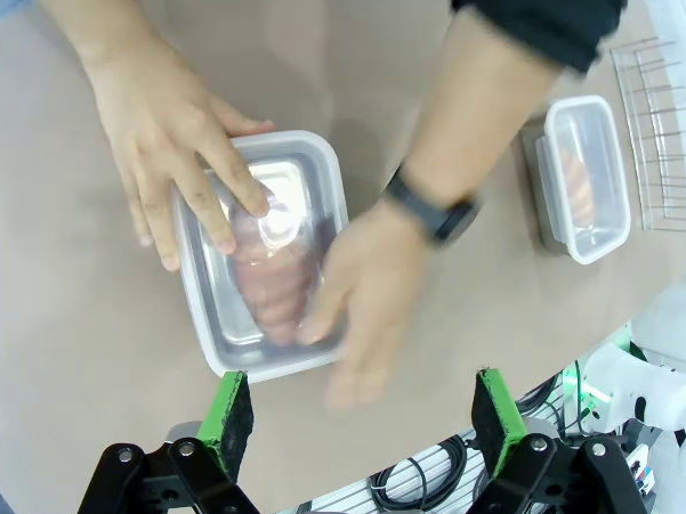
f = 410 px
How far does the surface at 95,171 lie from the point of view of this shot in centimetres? around 31.2cm
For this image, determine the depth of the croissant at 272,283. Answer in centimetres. around 33.6cm
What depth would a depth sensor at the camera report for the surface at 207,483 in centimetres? around 8.0cm
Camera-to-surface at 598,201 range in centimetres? around 46.8cm
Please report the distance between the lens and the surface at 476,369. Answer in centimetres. around 46.4cm
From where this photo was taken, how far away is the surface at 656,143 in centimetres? around 54.8cm
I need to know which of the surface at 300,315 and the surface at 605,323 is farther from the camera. the surface at 605,323
